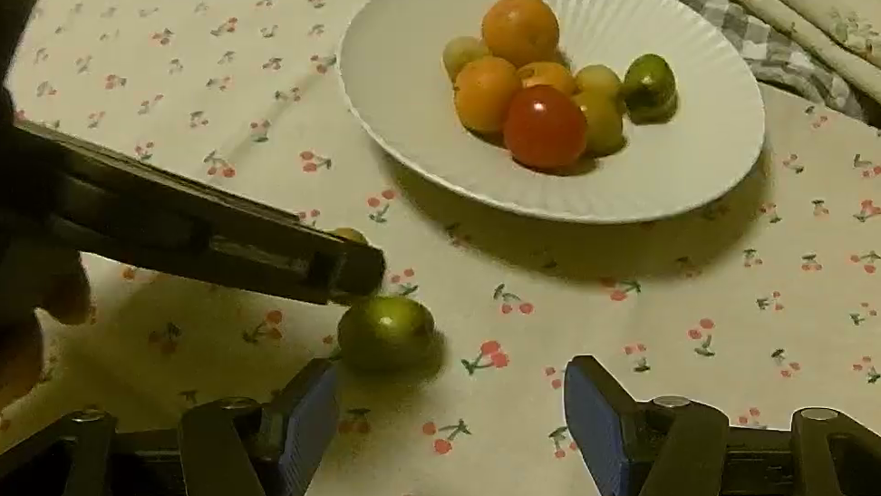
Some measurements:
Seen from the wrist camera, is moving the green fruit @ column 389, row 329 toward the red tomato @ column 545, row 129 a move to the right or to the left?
Right

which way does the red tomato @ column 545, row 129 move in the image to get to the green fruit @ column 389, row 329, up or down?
Down

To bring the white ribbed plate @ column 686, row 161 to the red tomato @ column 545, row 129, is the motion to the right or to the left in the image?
Left

